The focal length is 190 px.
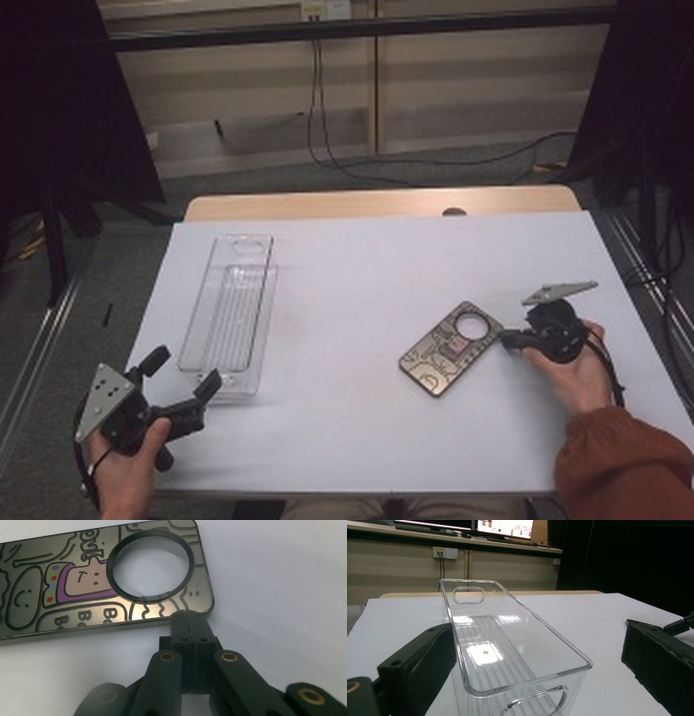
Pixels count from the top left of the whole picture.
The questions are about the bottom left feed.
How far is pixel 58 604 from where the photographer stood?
0.11m

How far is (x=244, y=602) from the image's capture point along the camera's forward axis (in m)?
0.12

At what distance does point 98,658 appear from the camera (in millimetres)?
97

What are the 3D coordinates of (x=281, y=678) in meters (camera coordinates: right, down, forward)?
(0.058, 0.033, 0.105)

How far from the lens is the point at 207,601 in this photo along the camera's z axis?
0.325 ft

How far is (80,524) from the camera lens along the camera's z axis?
158 millimetres

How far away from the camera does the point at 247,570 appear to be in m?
0.13

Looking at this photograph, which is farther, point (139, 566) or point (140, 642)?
point (139, 566)

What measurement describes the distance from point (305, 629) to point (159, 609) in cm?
8.7

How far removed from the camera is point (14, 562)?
0.13 meters

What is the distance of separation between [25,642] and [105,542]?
86 millimetres

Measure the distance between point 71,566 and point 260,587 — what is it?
0.12 m

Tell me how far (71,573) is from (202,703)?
10.8 cm

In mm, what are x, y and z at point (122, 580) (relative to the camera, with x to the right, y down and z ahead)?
(-33, -25, 124)

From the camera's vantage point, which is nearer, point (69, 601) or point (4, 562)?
point (69, 601)

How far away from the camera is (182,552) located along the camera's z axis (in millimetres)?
132

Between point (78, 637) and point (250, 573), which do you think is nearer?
point (78, 637)
